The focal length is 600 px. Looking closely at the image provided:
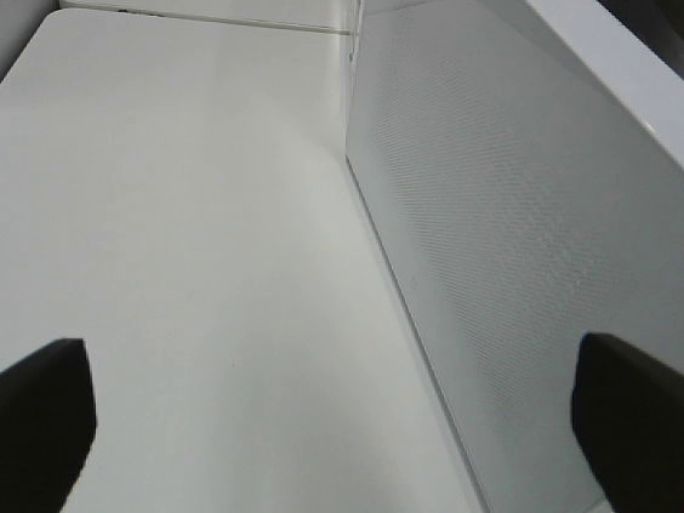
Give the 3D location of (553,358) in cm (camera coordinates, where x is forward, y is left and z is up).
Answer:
(25.7, -8.9, -4.3)

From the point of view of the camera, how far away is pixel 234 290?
423 millimetres

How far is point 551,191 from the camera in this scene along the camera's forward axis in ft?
0.781

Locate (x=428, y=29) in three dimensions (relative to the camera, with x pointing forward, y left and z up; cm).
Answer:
(32.4, -4.8, 12.4)

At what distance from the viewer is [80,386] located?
0.378ft

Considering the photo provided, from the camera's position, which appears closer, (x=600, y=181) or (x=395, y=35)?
(x=600, y=181)

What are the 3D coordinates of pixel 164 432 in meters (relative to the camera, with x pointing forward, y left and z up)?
(0.355, 0.103, -0.102)

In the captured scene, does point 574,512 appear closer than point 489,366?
Yes

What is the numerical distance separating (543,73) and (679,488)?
0.576ft

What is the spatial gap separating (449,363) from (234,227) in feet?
0.639

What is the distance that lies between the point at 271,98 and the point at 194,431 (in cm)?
32.9

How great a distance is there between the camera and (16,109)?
1.731ft

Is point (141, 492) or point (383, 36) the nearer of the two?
point (141, 492)

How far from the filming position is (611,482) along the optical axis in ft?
0.364

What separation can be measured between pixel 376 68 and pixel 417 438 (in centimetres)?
24.4

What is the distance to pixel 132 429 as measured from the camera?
35.5cm

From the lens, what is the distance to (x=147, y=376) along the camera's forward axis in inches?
14.83

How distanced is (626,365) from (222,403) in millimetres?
299

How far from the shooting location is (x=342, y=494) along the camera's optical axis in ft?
1.118

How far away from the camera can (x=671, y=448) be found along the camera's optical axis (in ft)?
0.308

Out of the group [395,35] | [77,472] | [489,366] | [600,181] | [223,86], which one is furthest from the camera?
[223,86]

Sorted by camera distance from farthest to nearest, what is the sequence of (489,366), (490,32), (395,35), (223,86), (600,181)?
(223,86), (395,35), (489,366), (490,32), (600,181)

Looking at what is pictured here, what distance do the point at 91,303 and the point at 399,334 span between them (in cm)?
20.9
